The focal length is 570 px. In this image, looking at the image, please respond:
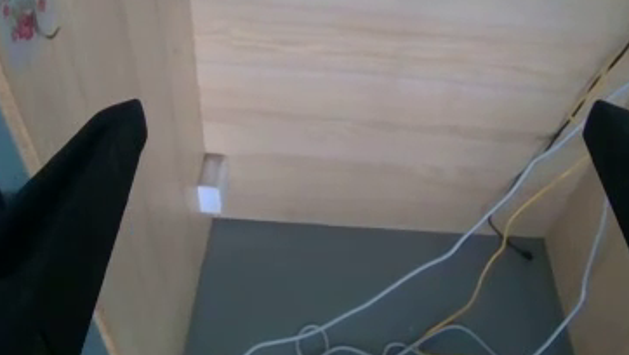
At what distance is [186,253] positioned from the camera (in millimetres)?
995

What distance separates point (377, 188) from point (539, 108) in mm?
335

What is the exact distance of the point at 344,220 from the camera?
1.223 metres

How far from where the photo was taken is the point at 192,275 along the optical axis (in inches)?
41.64

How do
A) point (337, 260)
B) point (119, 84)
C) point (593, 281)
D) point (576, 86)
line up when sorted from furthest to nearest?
point (337, 260) > point (593, 281) > point (576, 86) > point (119, 84)

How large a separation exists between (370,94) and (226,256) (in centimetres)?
44.9

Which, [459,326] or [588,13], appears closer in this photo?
[588,13]

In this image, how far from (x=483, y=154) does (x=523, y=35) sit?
26.2 centimetres

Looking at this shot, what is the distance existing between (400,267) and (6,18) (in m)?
0.955

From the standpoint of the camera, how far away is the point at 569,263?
1140 millimetres

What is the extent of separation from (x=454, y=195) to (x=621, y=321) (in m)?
0.356

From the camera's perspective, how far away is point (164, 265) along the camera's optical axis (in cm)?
83.1

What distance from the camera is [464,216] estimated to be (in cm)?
121.1

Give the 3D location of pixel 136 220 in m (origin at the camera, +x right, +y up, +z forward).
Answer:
(-0.195, -0.047, 0.658)

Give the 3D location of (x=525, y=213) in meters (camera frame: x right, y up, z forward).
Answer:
(0.429, -0.073, 1.184)

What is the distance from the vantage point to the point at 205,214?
1148 millimetres

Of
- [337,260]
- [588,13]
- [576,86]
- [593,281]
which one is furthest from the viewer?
[337,260]

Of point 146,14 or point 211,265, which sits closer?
point 146,14

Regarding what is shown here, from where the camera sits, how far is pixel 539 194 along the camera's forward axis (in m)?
1.140

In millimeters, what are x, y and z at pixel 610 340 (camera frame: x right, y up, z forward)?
(504, -275, 1003)

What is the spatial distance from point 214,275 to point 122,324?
503 mm

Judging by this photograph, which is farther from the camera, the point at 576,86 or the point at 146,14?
the point at 576,86

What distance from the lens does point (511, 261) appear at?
121.1 centimetres
